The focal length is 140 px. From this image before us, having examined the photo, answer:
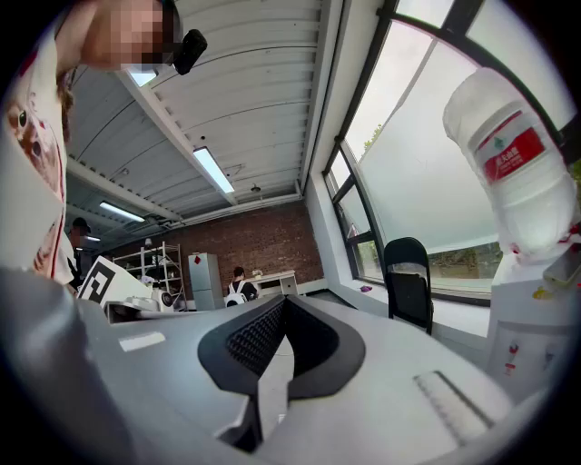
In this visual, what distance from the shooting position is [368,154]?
1316 mm

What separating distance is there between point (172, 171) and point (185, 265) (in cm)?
254.9

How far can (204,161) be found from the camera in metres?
1.507

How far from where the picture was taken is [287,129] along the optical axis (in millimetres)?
1733

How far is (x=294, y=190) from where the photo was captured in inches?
141.23

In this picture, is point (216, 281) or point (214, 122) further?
point (216, 281)

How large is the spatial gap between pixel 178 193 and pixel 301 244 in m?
3.065

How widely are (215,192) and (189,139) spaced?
1.497 metres

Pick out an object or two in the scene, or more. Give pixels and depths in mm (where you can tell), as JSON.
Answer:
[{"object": "water bottle", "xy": [513, 164]}, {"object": "folding chair", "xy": [408, 282], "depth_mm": 757}]

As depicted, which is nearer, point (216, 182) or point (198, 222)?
point (216, 182)

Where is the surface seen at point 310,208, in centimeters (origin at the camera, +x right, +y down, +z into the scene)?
(52.7, -53.5, 321.0)

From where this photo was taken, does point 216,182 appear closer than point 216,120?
No

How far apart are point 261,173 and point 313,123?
1.424 m

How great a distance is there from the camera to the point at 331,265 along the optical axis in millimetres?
2529

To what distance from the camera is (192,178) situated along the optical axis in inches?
85.08

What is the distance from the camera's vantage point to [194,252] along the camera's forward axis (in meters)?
3.282

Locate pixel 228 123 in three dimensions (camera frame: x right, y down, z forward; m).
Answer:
(-0.757, -1.357, 1.389)

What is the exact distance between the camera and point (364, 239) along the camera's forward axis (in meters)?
1.747
